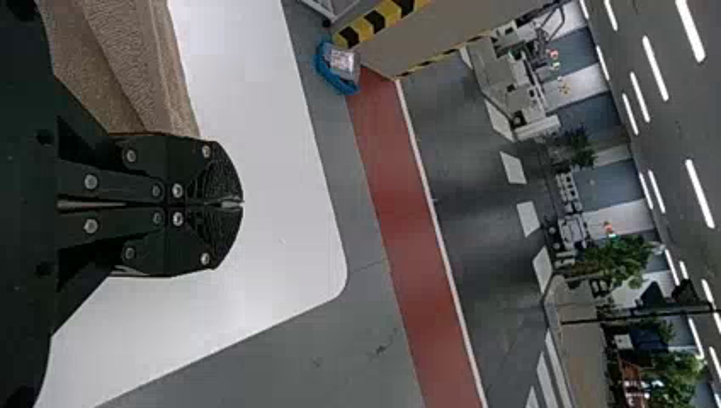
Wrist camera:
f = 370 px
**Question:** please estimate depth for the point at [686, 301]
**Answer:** about 483 centimeters

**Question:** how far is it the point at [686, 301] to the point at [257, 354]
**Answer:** about 587 centimeters

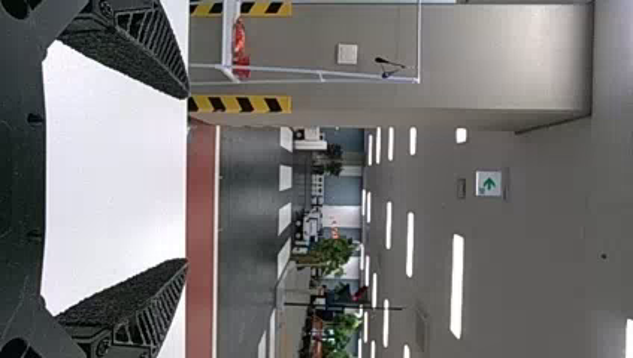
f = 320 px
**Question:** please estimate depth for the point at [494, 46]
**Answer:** about 204 centimeters

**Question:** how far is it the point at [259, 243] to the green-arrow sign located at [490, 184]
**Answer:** about 338 centimeters

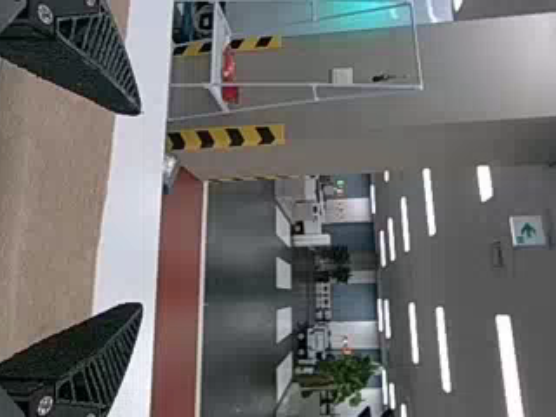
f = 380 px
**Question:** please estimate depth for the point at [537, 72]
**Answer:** about 208 centimeters

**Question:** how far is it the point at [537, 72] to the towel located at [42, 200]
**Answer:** about 253 centimeters

